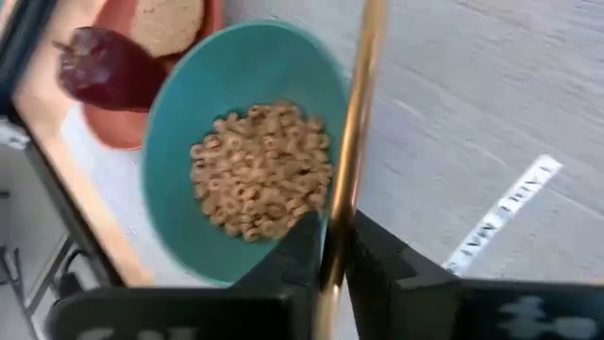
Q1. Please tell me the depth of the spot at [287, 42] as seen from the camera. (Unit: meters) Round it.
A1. 0.19 meters.

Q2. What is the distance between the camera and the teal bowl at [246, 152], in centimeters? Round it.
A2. 22 centimeters.

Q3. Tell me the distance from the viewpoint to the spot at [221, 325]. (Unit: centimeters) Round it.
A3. 4 centimeters.

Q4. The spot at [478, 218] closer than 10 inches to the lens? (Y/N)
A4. Y.

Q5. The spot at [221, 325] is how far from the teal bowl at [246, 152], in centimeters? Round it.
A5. 19 centimeters.

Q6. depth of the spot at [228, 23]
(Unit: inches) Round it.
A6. 11 inches.

